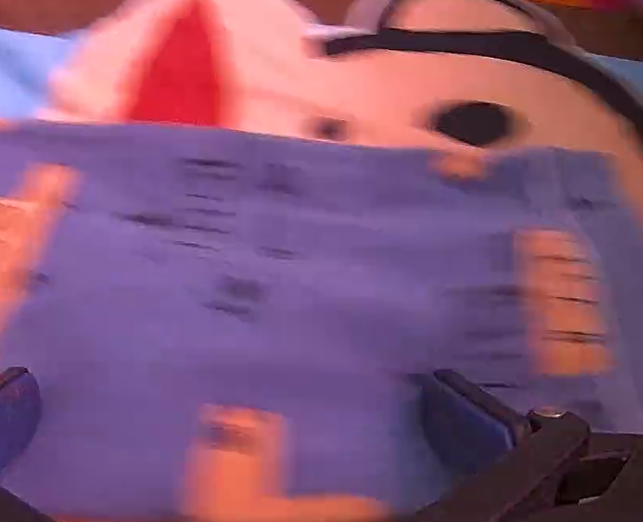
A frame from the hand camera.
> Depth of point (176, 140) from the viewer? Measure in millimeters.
It's about 237 millimeters away.
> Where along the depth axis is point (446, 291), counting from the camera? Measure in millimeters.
It's roughly 190 millimeters from the lens.
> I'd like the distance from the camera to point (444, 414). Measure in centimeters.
The camera is 12.4 centimeters from point (444, 414).
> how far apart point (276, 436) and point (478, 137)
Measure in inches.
Roughly 6.7 inches in a straight line.
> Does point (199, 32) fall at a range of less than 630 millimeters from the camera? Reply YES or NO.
YES
